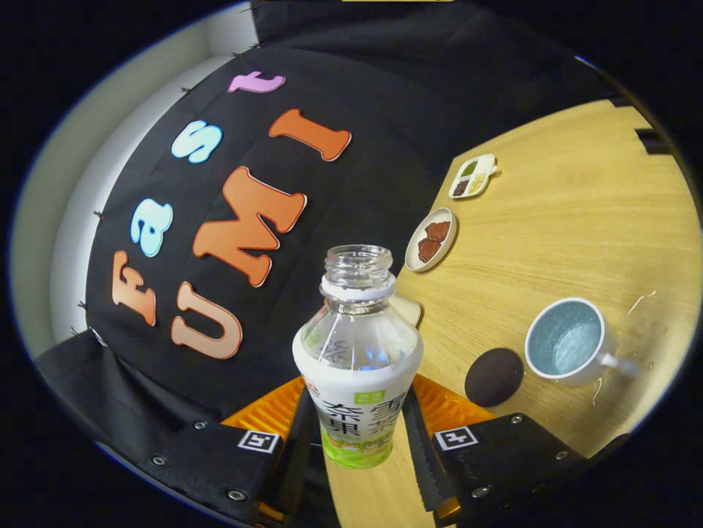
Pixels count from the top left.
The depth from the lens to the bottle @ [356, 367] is 0.085m.
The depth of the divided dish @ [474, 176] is 0.563m.
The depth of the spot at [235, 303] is 0.718m.
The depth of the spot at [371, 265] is 0.091m.
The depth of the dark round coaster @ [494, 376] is 0.251m.
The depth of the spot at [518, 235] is 0.346m.
